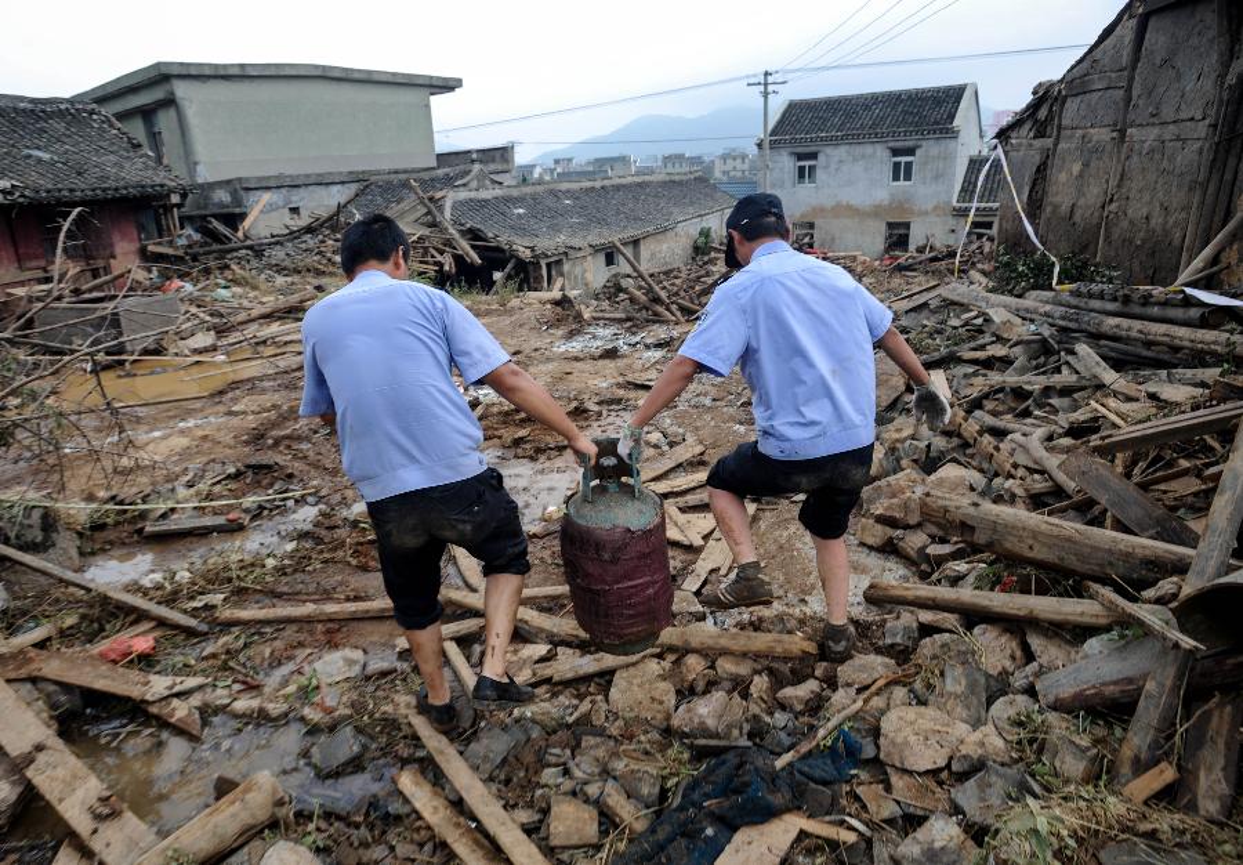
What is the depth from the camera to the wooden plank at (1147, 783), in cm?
227.3
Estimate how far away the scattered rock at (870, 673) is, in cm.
320.1
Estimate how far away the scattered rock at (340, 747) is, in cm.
318.2
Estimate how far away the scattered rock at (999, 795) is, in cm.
243.9
